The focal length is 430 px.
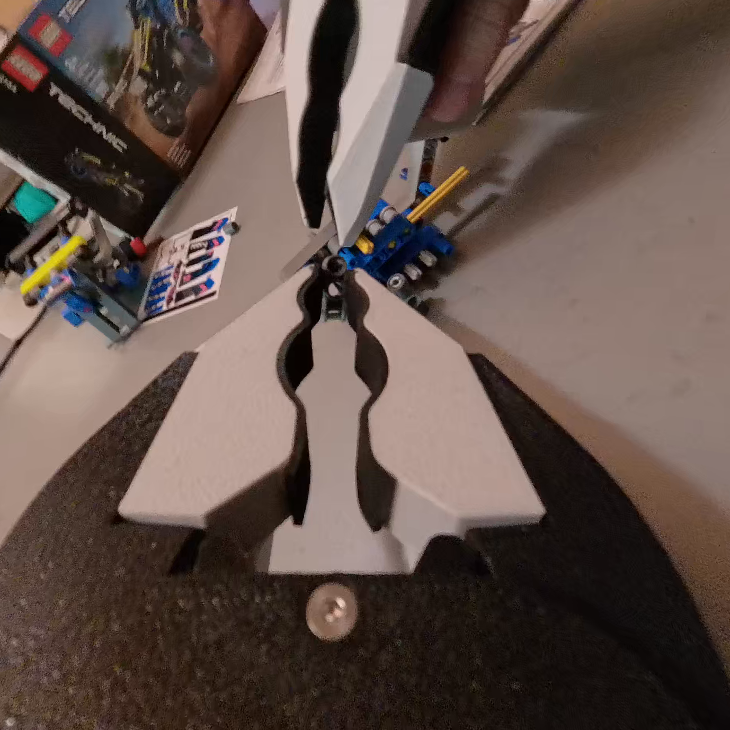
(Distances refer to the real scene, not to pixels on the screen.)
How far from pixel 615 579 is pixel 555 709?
0.021 metres

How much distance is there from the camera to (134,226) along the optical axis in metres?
0.331

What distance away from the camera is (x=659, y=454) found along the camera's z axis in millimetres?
126

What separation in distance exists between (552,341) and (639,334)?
0.96 inches

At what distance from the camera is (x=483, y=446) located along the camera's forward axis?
7.9 centimetres

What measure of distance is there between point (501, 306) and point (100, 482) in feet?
0.461

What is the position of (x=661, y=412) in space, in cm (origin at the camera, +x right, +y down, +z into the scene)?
(8.3, 1.1, 12.9)

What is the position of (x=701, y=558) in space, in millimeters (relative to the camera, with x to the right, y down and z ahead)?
(80, 45, 115)

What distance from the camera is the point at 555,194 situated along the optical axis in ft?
0.559

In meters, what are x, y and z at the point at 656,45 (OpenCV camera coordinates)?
(0.121, -0.135, 0.172)

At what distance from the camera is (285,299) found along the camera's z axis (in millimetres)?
112

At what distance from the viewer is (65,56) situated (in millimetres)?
260

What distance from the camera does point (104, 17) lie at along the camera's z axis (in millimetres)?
272

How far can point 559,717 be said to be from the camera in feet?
0.158

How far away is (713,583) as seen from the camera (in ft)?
0.371

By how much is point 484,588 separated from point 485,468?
0.072 ft

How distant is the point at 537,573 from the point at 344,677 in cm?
2.9
